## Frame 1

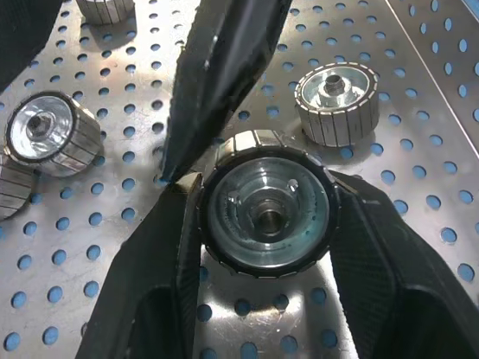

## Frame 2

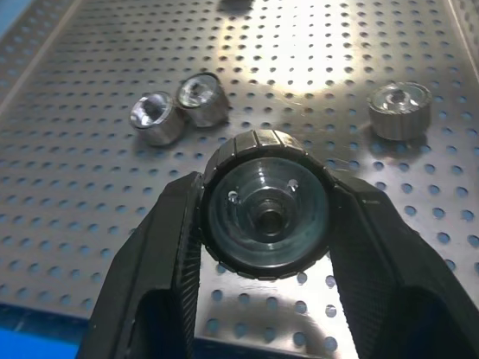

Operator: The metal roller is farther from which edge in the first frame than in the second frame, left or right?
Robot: left
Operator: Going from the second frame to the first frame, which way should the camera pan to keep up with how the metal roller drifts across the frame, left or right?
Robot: right
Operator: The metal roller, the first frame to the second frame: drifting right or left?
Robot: left
